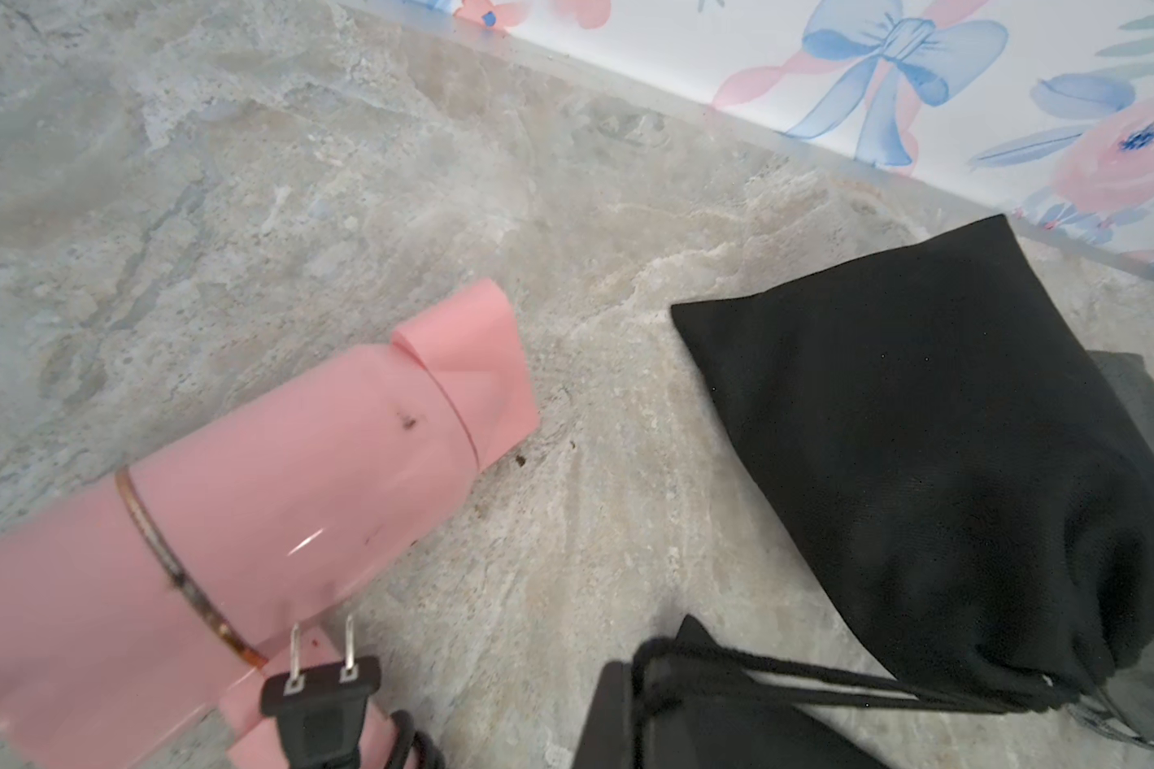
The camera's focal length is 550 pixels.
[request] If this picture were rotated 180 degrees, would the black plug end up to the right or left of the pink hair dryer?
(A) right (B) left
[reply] (B)
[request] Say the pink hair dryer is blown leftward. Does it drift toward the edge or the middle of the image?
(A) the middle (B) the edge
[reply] (B)
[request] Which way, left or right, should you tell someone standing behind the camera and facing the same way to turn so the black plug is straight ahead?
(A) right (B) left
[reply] (B)
